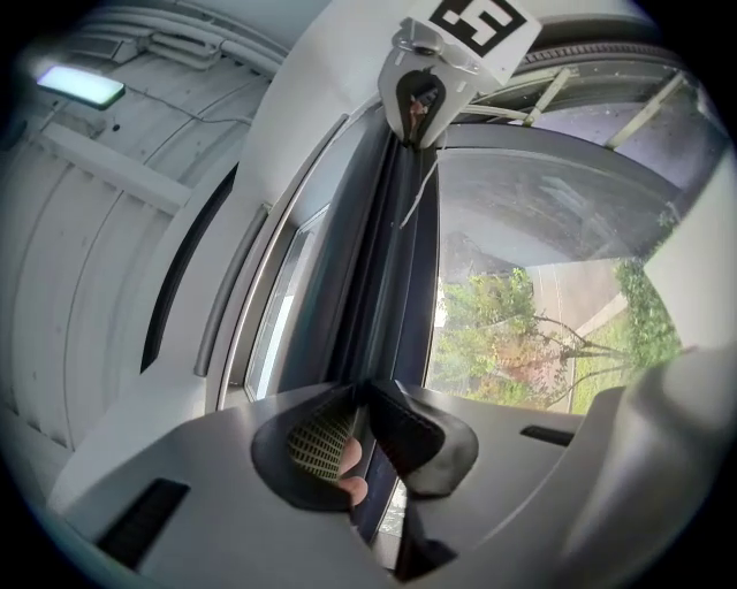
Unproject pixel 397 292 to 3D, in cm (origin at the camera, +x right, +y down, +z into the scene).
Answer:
(2.4, -0.2, 12.8)

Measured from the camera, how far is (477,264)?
7.27 inches

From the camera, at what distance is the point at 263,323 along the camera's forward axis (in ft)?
2.084

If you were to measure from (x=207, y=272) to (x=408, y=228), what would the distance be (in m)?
0.727

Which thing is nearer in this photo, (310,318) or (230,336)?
(310,318)

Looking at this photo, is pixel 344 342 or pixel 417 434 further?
pixel 344 342

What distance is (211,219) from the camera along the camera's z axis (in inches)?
21.16

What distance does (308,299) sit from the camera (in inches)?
4.64

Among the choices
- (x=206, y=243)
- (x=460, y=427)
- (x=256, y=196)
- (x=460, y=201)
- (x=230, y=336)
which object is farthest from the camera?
(x=256, y=196)

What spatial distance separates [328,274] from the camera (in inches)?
4.75

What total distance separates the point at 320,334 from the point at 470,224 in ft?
0.756

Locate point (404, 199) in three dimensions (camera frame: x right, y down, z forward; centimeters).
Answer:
(3.6, -8.9, 14.8)

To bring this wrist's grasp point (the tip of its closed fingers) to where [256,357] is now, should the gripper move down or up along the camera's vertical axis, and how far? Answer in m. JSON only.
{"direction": "down", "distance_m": 0.192}

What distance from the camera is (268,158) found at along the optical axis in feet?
1.417

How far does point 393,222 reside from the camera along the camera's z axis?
0.450ft

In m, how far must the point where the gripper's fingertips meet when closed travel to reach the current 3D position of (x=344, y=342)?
0.031

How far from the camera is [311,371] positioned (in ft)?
0.347

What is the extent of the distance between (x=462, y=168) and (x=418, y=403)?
0.364 metres

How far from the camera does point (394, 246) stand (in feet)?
0.435

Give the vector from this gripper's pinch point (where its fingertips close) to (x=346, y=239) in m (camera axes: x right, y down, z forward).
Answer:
(-0.023, -0.095, 0.017)

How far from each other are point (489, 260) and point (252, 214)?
32.98 inches

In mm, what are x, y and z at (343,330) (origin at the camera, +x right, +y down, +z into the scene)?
(-15, 24, 114)

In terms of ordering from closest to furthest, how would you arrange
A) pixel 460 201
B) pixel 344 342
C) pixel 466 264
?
pixel 344 342, pixel 466 264, pixel 460 201

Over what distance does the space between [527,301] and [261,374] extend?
0.752m

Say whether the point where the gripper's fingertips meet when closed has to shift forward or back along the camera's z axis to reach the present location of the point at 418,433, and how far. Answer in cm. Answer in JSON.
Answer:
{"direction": "back", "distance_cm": 4.6}

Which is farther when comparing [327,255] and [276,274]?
[276,274]

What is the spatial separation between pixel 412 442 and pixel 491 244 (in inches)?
8.84
